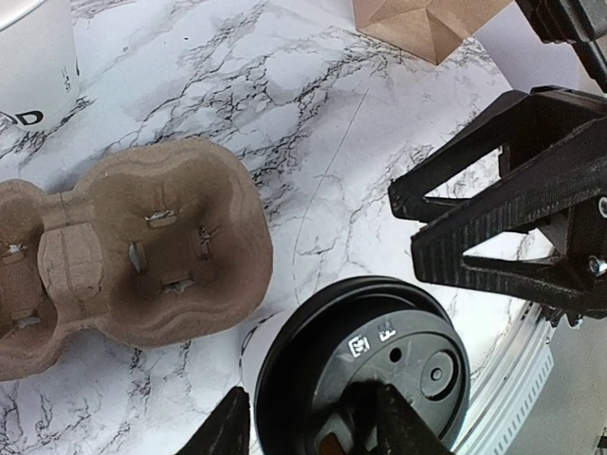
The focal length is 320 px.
[INFO] sideways offset of the brown cardboard cup carrier seen at column 153, row 255 from fingertips: Left 0.10 metres
[INFO] distance from camera to the brown cardboard cup carrier seen at column 153, row 255: 0.18 metres
